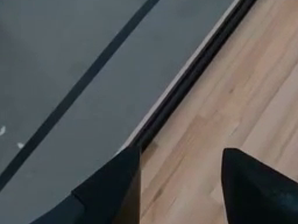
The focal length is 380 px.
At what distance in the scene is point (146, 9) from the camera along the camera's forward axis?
7.048 ft

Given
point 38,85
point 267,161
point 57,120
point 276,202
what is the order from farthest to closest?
1. point 38,85
2. point 57,120
3. point 267,161
4. point 276,202

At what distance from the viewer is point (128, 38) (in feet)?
6.81

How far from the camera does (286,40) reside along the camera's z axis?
0.64m

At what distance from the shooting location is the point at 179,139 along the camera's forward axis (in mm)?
615

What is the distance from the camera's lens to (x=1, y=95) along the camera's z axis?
2.22 metres

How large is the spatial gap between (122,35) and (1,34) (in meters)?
0.95

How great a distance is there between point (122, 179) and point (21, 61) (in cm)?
238.0

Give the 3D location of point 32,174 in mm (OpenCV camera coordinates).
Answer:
(-568, 302, 1839)

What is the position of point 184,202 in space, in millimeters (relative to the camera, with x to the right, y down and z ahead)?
(52, 133, 558)

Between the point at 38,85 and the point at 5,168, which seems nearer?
the point at 5,168

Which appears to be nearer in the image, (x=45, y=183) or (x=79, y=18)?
(x=45, y=183)

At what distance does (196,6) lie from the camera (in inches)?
79.67

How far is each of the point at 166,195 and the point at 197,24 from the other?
1.51 meters

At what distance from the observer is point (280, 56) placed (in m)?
0.63

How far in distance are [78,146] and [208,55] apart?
1.27 meters

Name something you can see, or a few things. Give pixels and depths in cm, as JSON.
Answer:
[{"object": "black frame rail", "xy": [208, 53], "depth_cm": 66.9}]

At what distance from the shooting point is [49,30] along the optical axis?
2.37 metres
